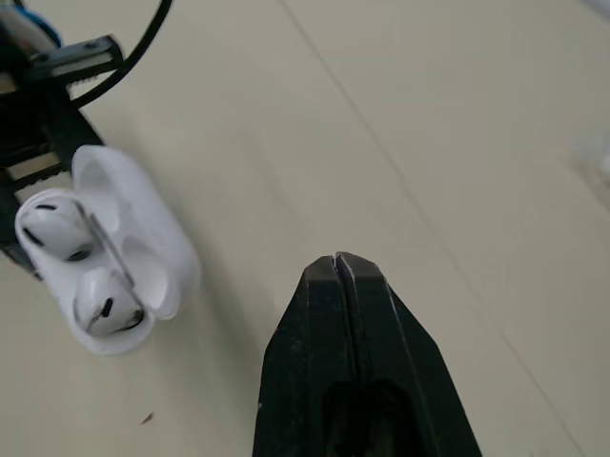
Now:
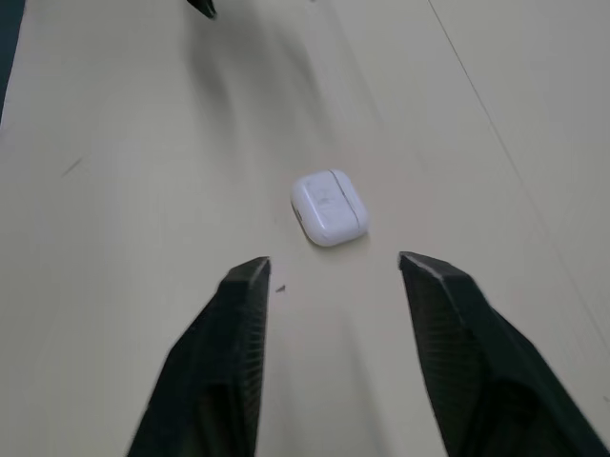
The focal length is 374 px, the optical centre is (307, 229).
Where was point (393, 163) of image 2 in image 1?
[281, 234]
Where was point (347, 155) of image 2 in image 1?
[229, 239]
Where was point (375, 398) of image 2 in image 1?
out of view
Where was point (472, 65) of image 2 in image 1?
[363, 100]
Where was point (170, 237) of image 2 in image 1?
[36, 386]
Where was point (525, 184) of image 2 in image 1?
[435, 217]
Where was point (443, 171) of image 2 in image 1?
[340, 228]
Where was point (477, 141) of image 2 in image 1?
[375, 183]
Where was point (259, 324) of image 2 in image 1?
on the gripper
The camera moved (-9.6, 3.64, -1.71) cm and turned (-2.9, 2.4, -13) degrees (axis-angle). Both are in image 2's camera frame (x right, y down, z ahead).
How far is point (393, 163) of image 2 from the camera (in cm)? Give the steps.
Same point in image 1: (281, 234)
Lens distortion: small
With the camera's turn undone = (281, 234) rotated by (2.9, -2.4, 13) degrees = (267, 207)
Disparity in x = 267 − 393 = -126 px
Pixels from centre = 267 − 307 = -40 px
Depth = (focal length × move right − pixels from centre × move ahead) / disparity = (374 × (-9.6) − (-40) × (-1.71)) / (-126) = (-3590.4 − 68.4) / (-126) = -3658.8 / (-126) = 29.0 cm
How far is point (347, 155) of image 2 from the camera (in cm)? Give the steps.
Same point in image 1: (229, 239)
Lens distortion: small
With the camera's turn undone = (229, 239) rotated by (2.9, -2.4, 13) degrees = (214, 200)
Disparity in x = 214 − 347 = -133 px
Pixels from centre = 214 − 307 = -93 px
Depth = (focal length × move right − pixels from centre × move ahead) / disparity = (374 × (-9.6) − (-93) × (-1.71)) / (-133) = (-3590.4 − 159.03) / (-133) = -3749.43 / (-133) = 28.2 cm
